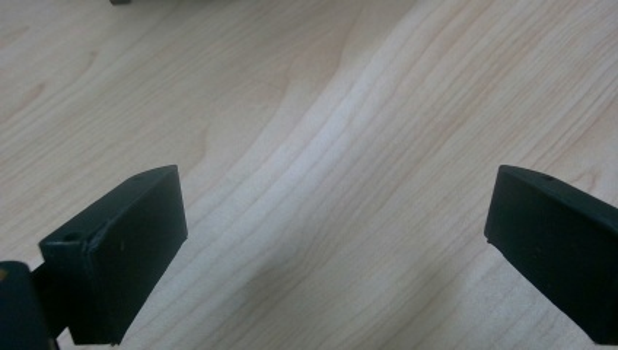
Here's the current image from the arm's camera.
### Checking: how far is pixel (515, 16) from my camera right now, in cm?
19.8 centimeters

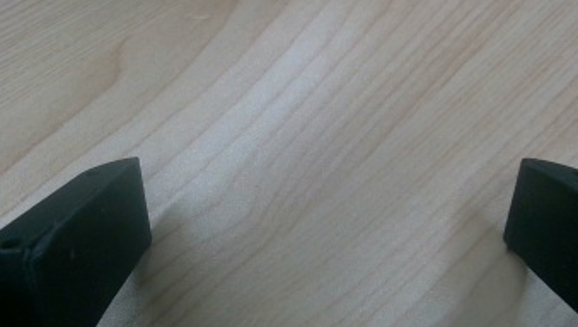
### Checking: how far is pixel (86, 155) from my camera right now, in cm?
12.6 centimeters

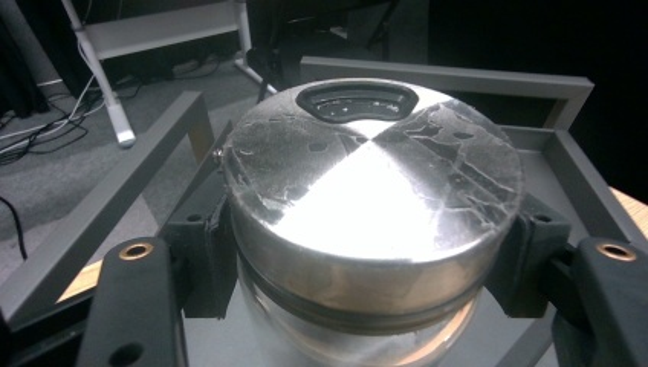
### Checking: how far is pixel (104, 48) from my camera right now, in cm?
146.1 centimeters

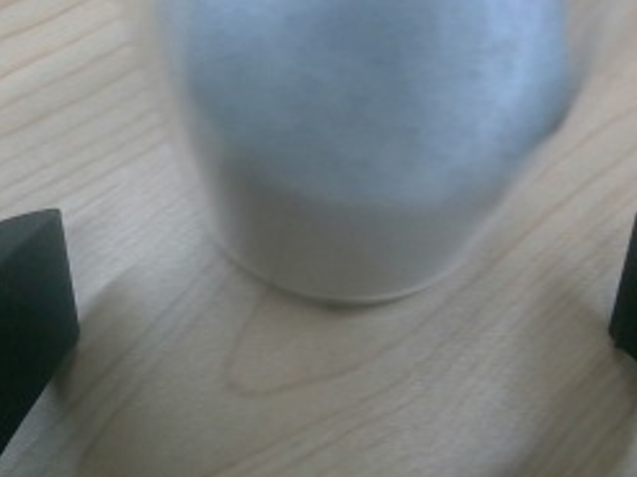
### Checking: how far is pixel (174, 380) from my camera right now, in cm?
11.3 centimeters

